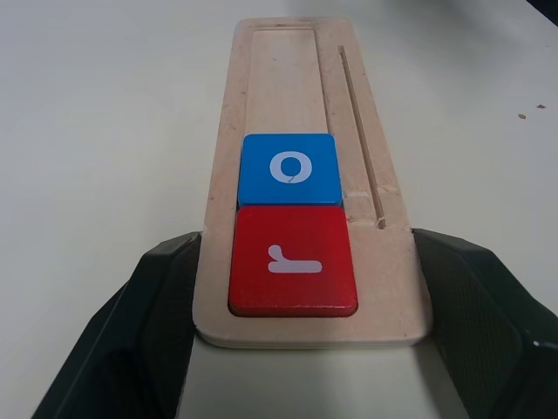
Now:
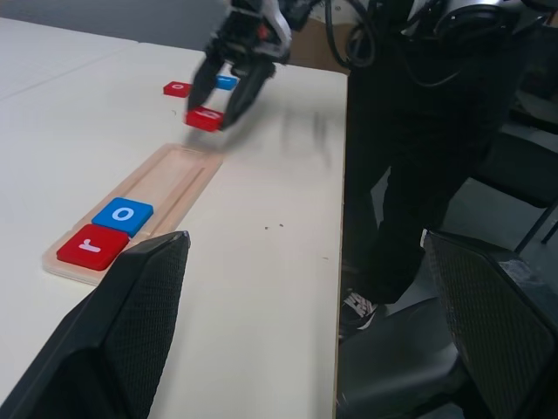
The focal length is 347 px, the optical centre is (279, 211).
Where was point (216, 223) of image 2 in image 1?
[443, 136]
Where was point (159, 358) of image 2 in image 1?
on the gripper
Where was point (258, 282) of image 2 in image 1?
out of view
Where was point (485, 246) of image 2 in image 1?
on the gripper
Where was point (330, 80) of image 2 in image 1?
out of view
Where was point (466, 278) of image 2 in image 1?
on the gripper
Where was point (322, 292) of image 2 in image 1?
out of view
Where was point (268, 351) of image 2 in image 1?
out of view
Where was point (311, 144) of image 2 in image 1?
out of view
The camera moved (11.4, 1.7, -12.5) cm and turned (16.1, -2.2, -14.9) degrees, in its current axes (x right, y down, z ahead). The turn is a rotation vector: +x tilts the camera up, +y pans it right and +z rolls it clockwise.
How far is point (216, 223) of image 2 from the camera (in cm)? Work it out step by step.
In image 1: (443, 136)
Lens distortion: small
Without the rotation = (443, 136) rotated by (-16.1, 2.2, 14.9) degrees = (460, 280)
Parallax in x = 460 - 216 = 244 px
Pixels from centre = 460 - 279 = 181 px
Depth = (focal length · move right - pixels from centre · move ahead) / parallax = (347 · 11.4 - 181 · (-12.5)) / 244 = (3955.8 - (-2262.5)) / 244 = 6218.3 / 244 = 25.5 cm
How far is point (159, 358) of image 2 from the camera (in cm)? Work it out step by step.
In image 1: it moves with the camera, so can't triangulate
Depth ≈ 7.8 cm
